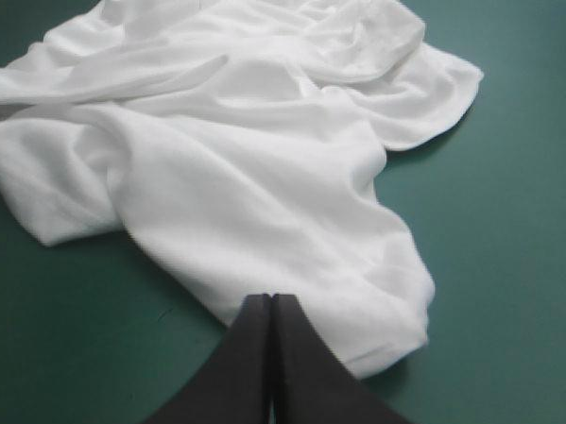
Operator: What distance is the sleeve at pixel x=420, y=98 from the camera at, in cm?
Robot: 28.7 centimeters
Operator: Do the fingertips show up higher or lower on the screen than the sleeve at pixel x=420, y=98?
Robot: lower
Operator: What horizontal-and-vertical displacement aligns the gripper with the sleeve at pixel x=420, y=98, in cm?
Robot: right 9.4 centimeters, up 3.3 centimeters
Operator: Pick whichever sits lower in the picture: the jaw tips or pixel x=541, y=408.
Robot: pixel x=541, y=408
